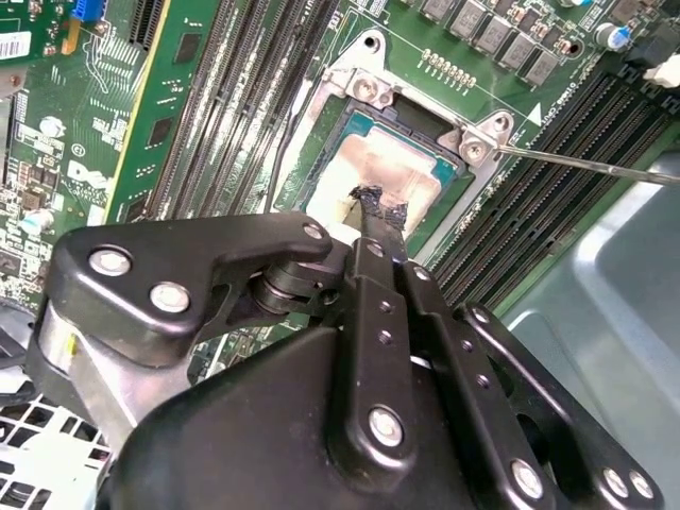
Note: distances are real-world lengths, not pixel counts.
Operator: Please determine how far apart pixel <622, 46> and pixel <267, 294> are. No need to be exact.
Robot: 5 inches
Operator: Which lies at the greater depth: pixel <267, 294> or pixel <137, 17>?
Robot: pixel <137, 17>
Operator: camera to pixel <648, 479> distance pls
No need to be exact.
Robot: 3 inches
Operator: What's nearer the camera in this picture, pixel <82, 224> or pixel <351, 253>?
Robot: pixel <351, 253>
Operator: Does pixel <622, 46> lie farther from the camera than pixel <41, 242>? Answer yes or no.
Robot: no
